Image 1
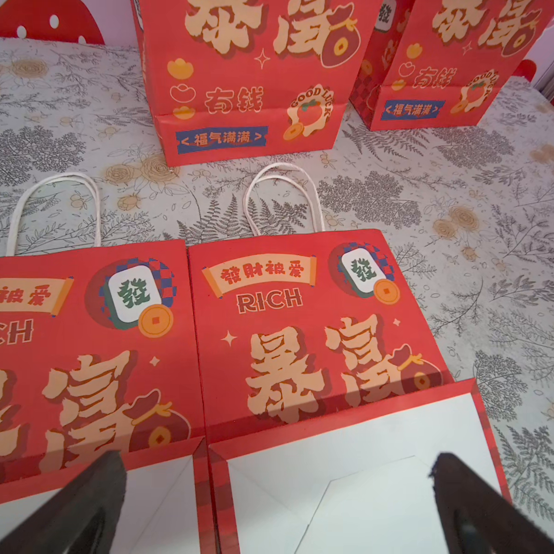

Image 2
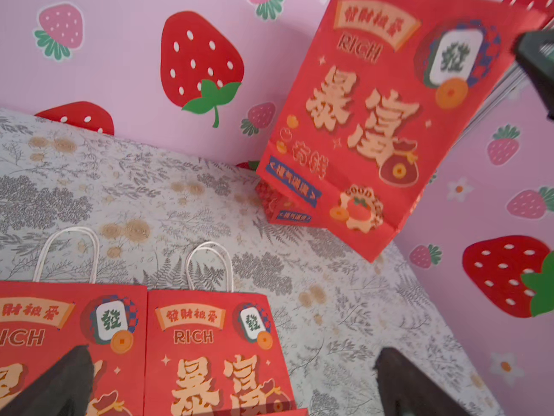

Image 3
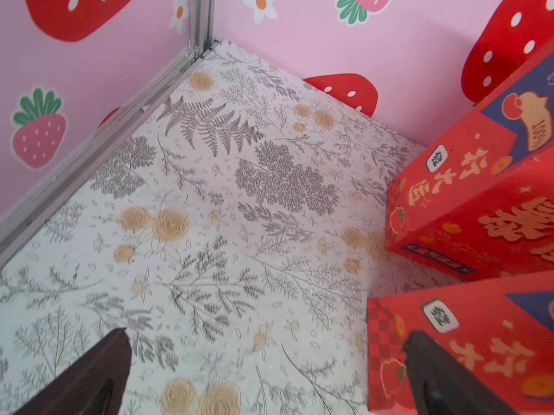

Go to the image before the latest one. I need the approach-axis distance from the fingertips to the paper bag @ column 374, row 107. 10.8 in.
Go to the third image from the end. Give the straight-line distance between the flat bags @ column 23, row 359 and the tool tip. 8.8 in.
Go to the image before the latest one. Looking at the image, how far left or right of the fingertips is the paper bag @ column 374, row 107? Right by 6.0 in.
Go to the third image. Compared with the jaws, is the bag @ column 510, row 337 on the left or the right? Right.
